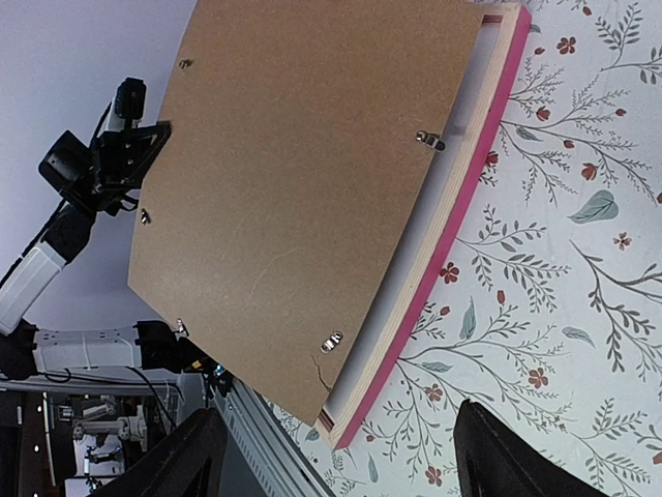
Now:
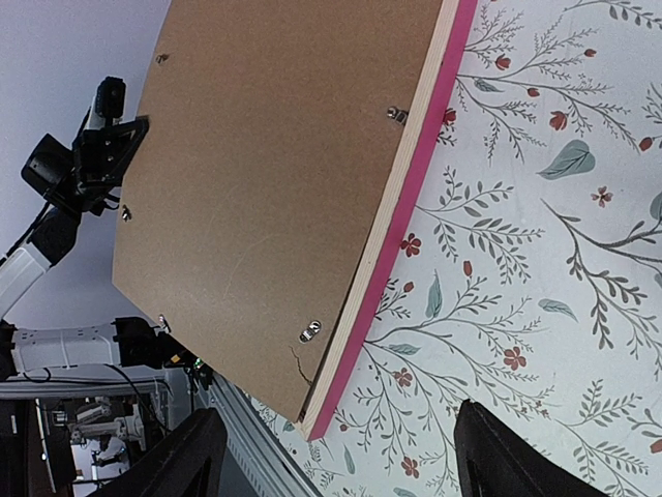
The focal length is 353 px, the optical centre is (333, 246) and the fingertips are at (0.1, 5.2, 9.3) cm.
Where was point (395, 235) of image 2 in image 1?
[435, 263]
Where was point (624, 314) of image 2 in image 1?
[635, 342]
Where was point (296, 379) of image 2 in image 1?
[315, 386]
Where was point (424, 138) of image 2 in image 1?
[468, 177]
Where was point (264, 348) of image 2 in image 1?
[285, 355]
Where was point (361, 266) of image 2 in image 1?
[400, 288]
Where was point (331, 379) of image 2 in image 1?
[364, 393]
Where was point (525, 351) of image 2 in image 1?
[548, 372]
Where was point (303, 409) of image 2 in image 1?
[327, 417]
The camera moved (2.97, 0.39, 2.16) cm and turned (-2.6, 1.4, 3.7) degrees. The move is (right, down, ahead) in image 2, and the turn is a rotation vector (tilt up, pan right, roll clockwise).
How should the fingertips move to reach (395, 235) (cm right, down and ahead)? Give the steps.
Match in image 1: (435, 263)
Lens distortion: too large to triangulate
Estimated depth ~ 24.3 cm
Right of the camera = (x - centre x) * depth / focal length = (395 - 333) * 24.3 / 353 = 4.3 cm
Down from the camera = (y - centre y) * depth / focal length = (235 - 246) * 24.3 / 353 = -0.8 cm
Offset = (right, down, depth) - fingertips = (4.3, -0.8, 24.3) - (0.1, 5.2, 9.3) = (4.2, -6.0, 15.0) cm
Between the fingers? no
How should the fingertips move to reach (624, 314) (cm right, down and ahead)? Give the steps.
Match in image 1: (635, 342)
Lens distortion: too large to triangulate
Estimated depth ~ 13.1 cm
Right of the camera ~ 14.4 cm
Down from the camera ~ 3.3 cm
Offset = (right, down, depth) - fingertips = (14.4, 3.3, 13.1) - (0.1, 5.2, 9.3) = (14.3, -1.9, 3.8) cm
Between the fingers? no
